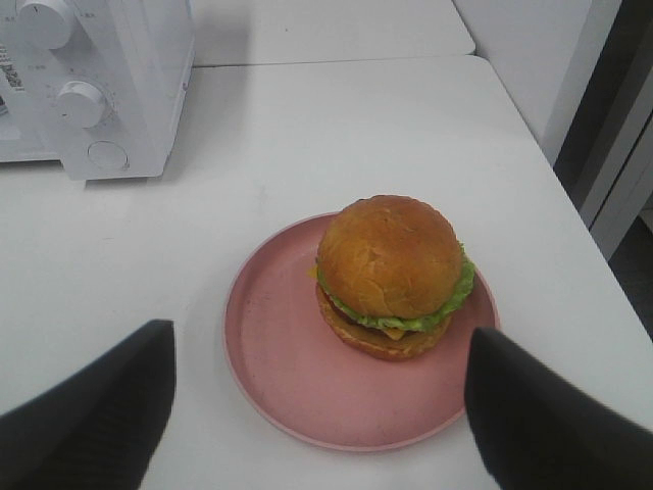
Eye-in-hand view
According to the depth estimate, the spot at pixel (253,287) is 40.1 centimetres from the camera.
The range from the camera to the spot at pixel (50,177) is 52.6 centimetres.
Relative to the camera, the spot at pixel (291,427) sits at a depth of 32.8 centimetres.
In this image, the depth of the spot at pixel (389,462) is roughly 31.7 centimetres.
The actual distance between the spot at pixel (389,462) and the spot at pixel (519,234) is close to 23.5 centimetres.
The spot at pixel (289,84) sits 64.5 centimetres from the camera.
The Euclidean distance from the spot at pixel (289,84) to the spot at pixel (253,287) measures 33.4 centimetres.
